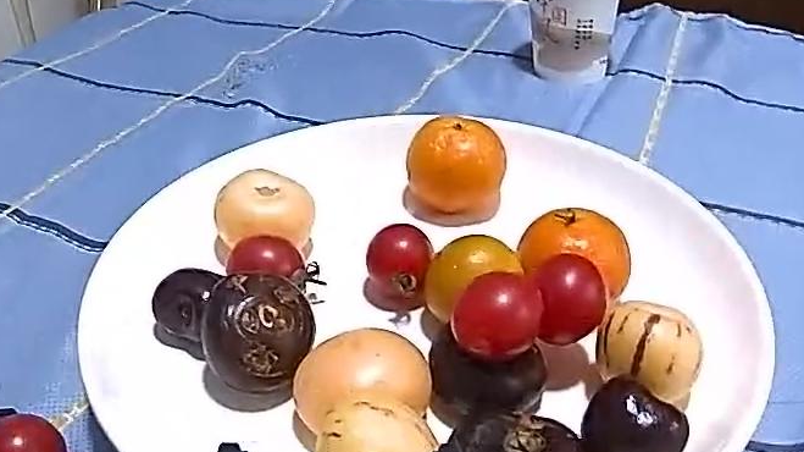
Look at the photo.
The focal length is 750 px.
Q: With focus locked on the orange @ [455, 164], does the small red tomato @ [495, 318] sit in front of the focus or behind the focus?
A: in front of the focus
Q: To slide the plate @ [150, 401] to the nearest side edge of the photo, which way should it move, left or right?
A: left
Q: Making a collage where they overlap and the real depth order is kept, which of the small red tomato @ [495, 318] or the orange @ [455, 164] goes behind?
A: the orange
